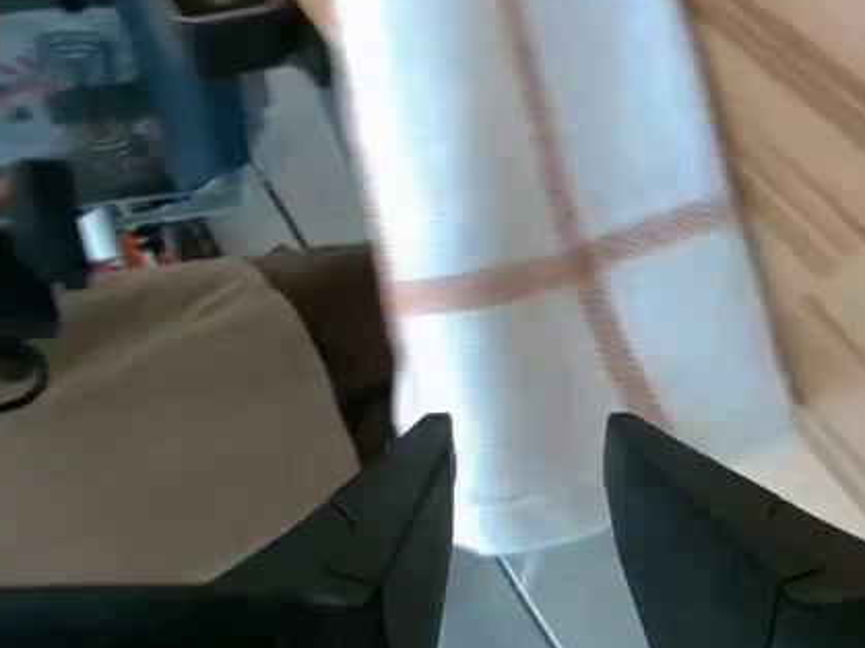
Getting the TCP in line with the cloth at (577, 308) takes 1.3 cm right and 0.8 cm up.
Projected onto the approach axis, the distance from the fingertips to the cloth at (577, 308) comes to 4.9 cm.
